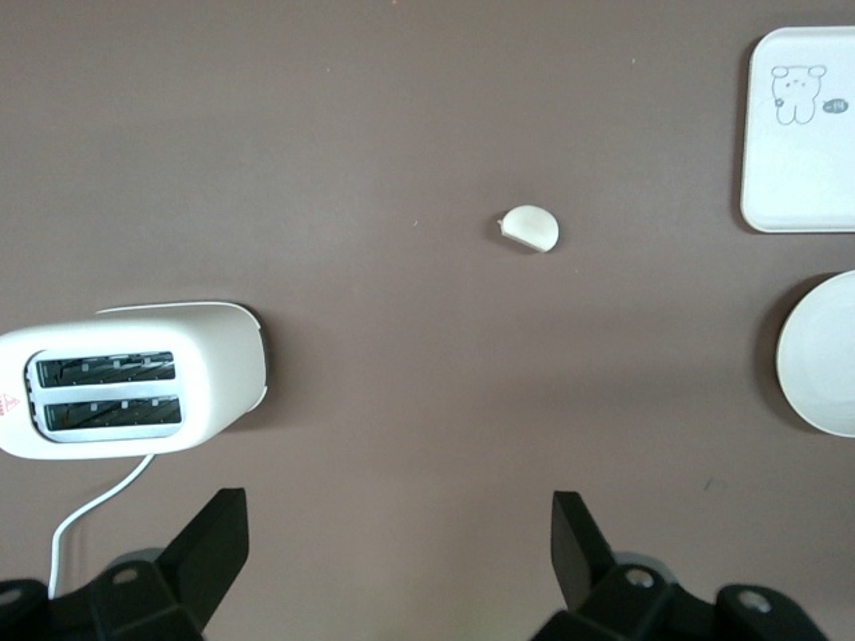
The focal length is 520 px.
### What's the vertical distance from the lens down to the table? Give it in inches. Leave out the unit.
24.4

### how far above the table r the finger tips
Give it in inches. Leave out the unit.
18.3

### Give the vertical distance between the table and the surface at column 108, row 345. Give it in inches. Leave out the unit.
5.8

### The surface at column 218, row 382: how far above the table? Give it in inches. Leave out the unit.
5.6

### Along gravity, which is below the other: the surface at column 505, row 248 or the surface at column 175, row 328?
surface at column 505, row 248

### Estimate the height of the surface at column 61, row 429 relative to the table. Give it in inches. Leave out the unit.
5.5

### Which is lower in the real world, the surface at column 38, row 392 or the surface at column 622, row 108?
surface at column 622, row 108

